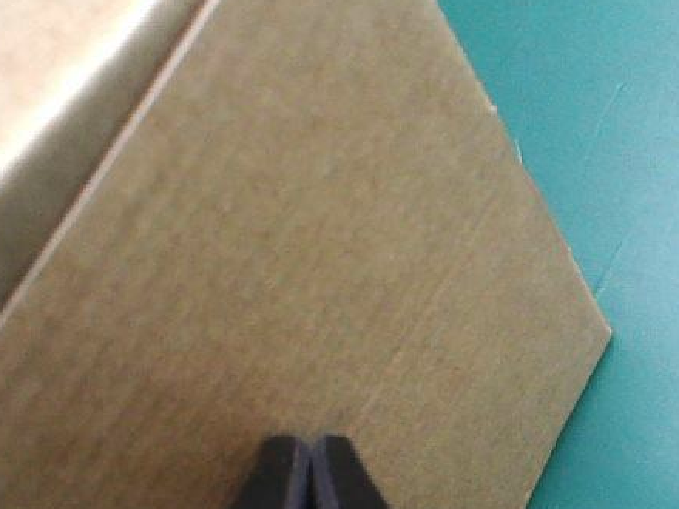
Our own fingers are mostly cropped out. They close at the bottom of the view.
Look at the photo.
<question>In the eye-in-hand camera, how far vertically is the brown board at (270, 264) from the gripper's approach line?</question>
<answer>up: 0.041 m</answer>
